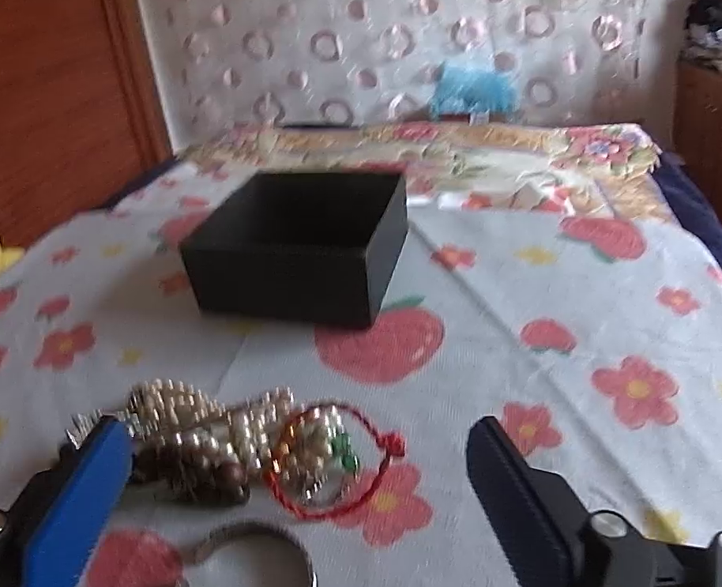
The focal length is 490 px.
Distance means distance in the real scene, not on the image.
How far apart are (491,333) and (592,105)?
2.034m

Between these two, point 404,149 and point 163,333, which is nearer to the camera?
point 163,333

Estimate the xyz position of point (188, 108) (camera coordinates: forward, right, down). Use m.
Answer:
(2.221, -0.849, -0.940)

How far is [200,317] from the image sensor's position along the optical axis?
0.329 meters

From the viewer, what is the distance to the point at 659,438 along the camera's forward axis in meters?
0.211

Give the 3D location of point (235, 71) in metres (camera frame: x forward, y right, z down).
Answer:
(2.089, -0.569, -1.060)

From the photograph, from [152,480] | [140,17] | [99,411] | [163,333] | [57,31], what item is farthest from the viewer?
[140,17]

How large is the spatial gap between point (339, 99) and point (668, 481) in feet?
7.110

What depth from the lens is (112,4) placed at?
1.088 metres

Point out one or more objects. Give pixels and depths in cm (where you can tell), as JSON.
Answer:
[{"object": "red cord bracelet", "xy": [341, 467]}, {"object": "bed", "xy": [578, 317], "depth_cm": 29.5}, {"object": "black box", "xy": [302, 257], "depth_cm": 28.1}]

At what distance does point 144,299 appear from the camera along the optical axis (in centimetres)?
35.5

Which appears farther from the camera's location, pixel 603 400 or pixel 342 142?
pixel 342 142

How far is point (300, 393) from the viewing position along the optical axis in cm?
26.4

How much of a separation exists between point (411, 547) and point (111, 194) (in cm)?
130.7

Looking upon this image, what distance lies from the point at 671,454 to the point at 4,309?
517mm

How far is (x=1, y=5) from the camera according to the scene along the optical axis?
71.9cm

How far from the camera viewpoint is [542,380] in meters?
0.256

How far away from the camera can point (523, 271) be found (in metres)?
0.343
